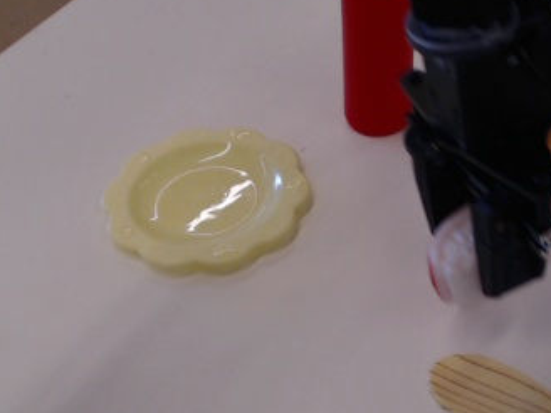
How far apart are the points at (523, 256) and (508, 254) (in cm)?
0.8
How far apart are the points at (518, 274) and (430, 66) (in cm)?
9.2
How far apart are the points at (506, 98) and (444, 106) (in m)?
0.023
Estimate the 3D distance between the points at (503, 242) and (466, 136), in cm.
4.2
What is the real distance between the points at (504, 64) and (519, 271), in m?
0.088
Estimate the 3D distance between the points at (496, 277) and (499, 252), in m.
0.016
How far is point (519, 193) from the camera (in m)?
0.370
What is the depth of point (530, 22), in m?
0.353
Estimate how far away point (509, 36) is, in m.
0.347
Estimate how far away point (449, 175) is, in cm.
42.0
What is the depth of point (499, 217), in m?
0.372
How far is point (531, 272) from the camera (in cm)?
41.2
